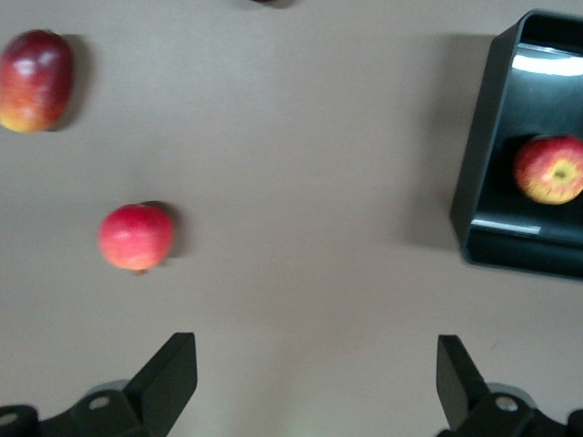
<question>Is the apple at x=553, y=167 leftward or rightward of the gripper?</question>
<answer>Right.</answer>
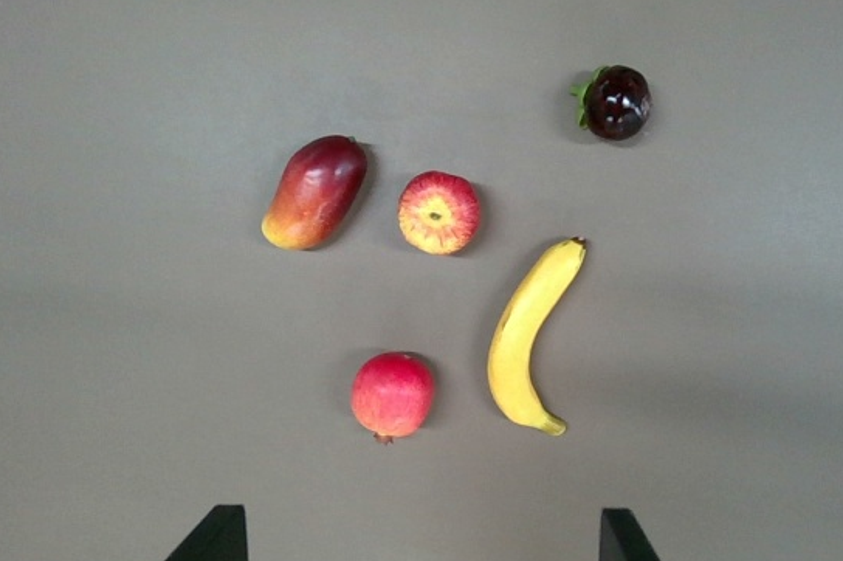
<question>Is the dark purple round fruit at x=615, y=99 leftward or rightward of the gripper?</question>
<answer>Right.</answer>
